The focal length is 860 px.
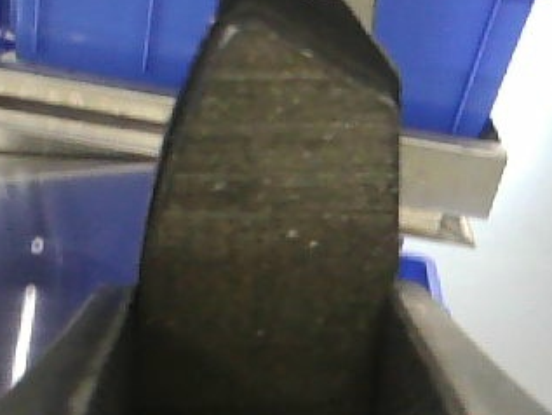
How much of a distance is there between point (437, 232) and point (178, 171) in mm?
712

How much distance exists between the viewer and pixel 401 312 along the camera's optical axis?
0.11 meters

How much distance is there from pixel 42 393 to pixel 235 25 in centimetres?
5.1

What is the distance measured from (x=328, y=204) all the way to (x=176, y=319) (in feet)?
0.08

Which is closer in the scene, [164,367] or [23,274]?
[164,367]

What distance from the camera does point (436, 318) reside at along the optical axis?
0.11m

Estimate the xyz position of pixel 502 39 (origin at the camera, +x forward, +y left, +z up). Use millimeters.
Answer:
(737, -194, 144)

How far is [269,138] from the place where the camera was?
11.3 cm

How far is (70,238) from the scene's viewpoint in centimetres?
61.6

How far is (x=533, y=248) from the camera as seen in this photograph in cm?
197.2

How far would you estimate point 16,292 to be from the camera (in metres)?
0.56

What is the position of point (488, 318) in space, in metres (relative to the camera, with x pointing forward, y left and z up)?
(1.772, -0.425, -0.220)

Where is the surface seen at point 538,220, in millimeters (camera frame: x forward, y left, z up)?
(2065, -619, -29)

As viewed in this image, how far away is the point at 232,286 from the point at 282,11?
3.7 centimetres

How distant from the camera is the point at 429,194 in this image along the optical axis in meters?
0.77

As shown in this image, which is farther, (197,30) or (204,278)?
(197,30)

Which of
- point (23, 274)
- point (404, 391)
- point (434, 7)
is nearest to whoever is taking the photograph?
point (404, 391)

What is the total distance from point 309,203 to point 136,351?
3.0 cm

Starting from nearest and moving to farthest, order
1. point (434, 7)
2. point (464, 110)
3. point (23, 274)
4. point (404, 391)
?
1. point (404, 391)
2. point (23, 274)
3. point (434, 7)
4. point (464, 110)

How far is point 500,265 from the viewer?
1.91 metres

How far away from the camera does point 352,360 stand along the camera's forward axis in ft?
0.39

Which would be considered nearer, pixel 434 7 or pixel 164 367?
pixel 164 367

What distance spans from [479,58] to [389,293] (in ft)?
2.18
